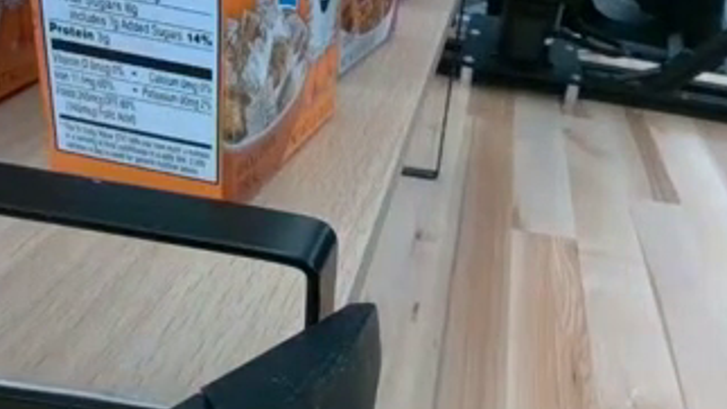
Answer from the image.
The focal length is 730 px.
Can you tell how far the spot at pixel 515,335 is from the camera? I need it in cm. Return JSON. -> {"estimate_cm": 37.2}
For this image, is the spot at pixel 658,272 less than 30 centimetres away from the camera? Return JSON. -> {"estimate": false}
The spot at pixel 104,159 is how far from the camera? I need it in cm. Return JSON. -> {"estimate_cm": 17.5}
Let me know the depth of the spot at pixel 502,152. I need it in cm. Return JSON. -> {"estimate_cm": 57.6}
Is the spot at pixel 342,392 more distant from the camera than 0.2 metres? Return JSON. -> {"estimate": false}
